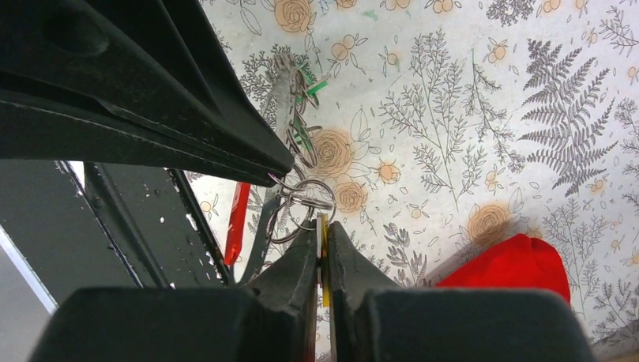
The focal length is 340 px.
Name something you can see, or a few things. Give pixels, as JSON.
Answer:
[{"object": "yellow key", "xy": [323, 264]}]

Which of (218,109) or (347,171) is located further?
(347,171)

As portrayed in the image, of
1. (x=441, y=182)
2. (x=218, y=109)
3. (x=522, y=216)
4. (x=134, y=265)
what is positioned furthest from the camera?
(x=522, y=216)

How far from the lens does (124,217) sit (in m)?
0.257

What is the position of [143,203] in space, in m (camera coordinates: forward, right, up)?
(0.257, -0.132, -0.017)

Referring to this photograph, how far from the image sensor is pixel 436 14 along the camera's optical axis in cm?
26.0

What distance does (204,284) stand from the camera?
28.2 cm

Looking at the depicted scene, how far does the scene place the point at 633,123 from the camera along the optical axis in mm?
319

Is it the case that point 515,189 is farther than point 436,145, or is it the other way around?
point 515,189

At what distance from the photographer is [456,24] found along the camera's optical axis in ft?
0.867

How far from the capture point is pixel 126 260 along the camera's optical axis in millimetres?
264

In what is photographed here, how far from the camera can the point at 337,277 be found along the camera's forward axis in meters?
0.084

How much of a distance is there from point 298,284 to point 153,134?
0.053 m

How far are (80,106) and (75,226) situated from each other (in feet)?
0.727

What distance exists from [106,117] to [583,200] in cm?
40.3

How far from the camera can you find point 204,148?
0.098 metres

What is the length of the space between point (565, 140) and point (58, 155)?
0.371 m

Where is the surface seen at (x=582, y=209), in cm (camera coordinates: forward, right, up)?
(33.5, 26.5, -2.9)
